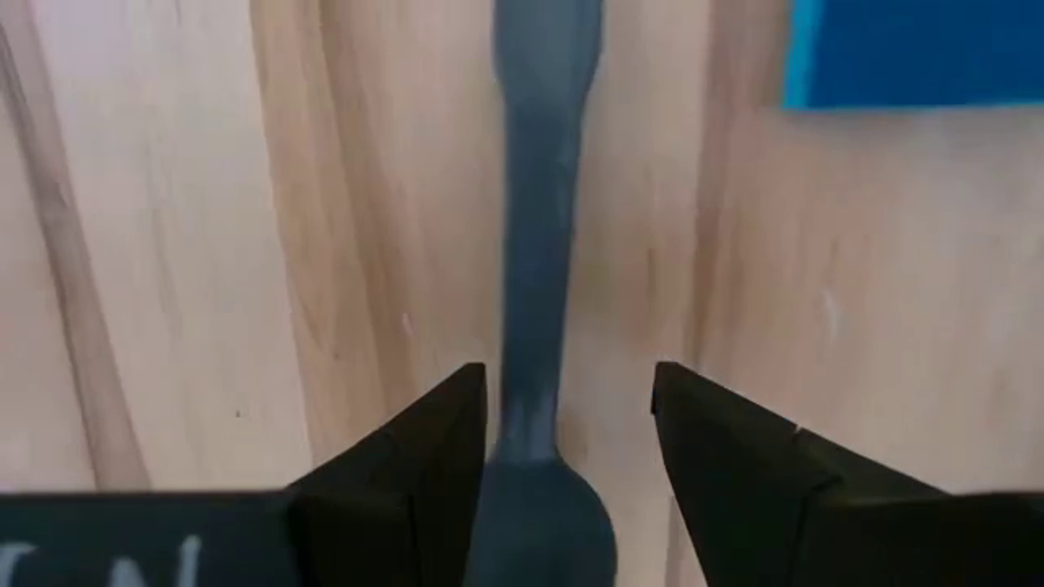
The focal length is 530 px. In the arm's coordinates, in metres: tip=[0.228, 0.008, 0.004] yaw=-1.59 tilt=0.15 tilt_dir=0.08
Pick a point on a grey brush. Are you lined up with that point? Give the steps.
Grey brush: at (544, 279)
Going straight down, the gripper lands at: (570, 364)
Gap right in the image ≈ -0.006 m
Gap up in the image ≈ 0.021 m
Image right, in the arm's axes = (cos(yaw), sin(yaw)) = (cos(-1.59), sin(-1.59)) = (-0.019, -1.000)
Image up, in the arm's axes = (-sin(yaw), cos(yaw)) = (1.000, -0.019)
Move = gap right × image right + gap up × image up = -0.006 × (-0.019, -1.000) + 0.021 × (1.000, -0.019) = (0.021, 0.006) m
Target = tip + move = (0.228, 0.008) + (0.021, 0.006) = (0.249, 0.014) m
Distance to move = √(0.021² + 0.006²) = 0.022 m
Lined up (within 0.02 m)? 0.022 ≥ 0.02, so no
